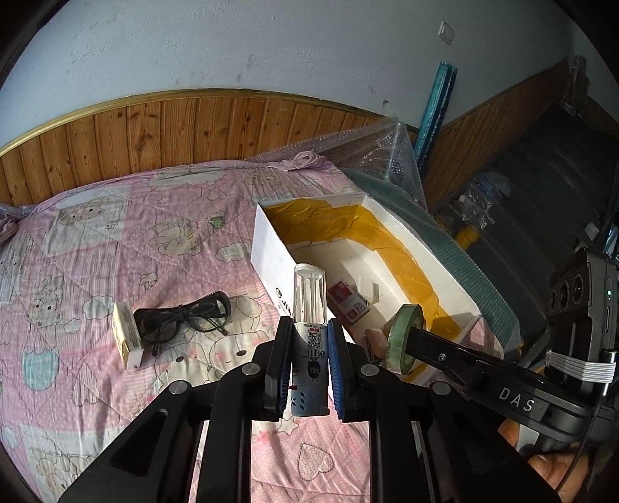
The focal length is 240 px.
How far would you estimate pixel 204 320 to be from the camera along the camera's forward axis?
308 millimetres

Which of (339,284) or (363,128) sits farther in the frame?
(363,128)

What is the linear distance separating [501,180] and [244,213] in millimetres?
1793

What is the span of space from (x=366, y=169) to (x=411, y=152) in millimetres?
190

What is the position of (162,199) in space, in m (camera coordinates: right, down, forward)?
(-0.334, -0.143, 0.455)

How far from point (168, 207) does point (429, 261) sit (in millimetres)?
522

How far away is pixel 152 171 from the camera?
489 millimetres

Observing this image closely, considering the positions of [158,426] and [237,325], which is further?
[237,325]

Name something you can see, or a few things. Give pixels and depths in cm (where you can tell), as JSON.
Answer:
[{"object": "small cream carton", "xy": [126, 335], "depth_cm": 21.0}, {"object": "small clear-capped spray bottle", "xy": [308, 310]}]

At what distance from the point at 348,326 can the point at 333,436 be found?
16.8cm

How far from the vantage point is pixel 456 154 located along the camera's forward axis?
1.089m

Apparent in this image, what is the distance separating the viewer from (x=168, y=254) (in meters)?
0.366

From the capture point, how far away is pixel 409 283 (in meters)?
0.396

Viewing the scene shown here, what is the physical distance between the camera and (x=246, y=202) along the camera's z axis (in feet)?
1.690

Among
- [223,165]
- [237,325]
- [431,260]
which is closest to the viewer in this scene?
[237,325]

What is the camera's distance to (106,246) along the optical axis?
0.330 meters

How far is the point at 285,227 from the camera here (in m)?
0.383

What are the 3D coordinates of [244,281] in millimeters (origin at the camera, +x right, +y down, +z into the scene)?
(-105, 31, 372)
